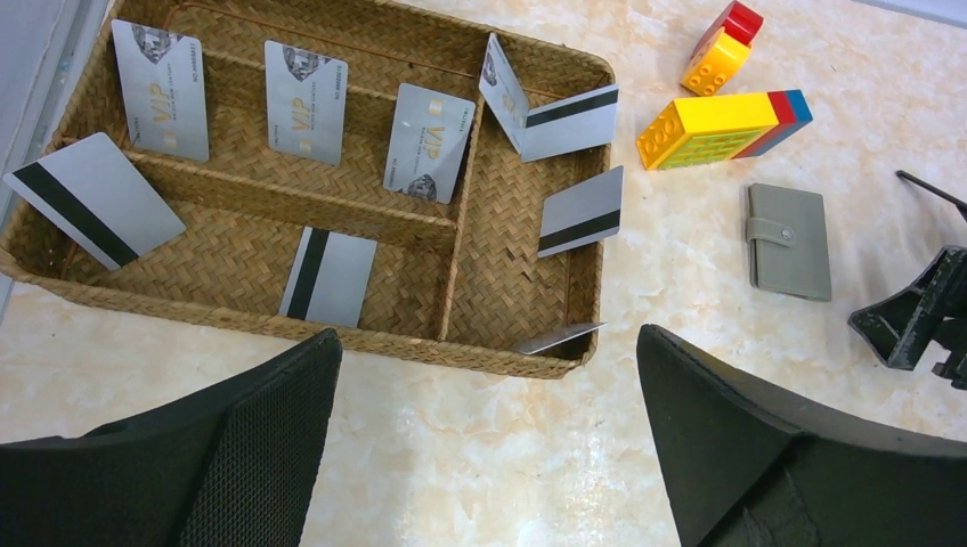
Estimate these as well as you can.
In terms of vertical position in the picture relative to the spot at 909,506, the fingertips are further up.
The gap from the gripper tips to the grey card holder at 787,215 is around 41.4 cm.
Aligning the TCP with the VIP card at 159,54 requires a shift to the left.
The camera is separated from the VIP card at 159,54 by 32.1 cm.
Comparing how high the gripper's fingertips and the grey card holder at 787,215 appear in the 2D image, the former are lower.
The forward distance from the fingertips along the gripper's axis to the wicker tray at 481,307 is 14.3 cm.
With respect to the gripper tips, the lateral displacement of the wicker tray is 0.8 cm left.
